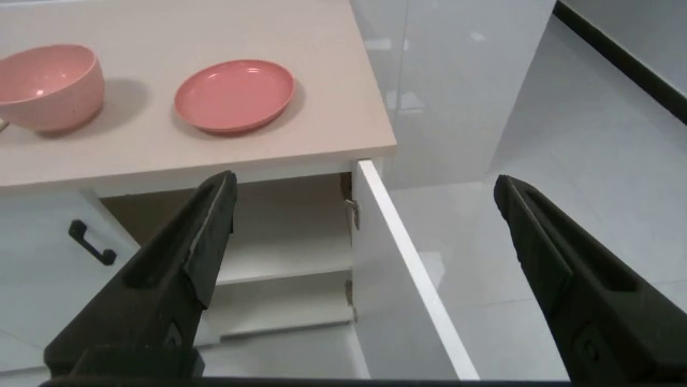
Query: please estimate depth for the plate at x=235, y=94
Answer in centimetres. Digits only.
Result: 54.8
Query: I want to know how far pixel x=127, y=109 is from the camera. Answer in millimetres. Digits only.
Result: 524
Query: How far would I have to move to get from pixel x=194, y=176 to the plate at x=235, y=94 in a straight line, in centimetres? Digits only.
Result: 16.1
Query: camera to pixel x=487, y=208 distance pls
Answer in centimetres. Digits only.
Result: 138.0
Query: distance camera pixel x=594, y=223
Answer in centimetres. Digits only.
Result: 138.1
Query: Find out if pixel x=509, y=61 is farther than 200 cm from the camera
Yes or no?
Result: no
